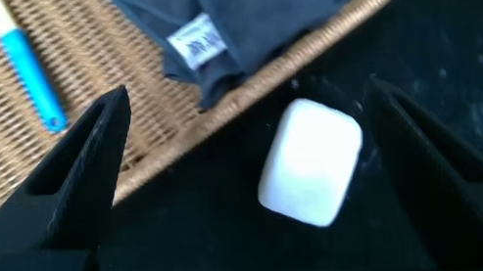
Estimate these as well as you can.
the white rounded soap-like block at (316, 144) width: 6.3 cm
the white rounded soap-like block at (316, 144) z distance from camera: 23.0 cm
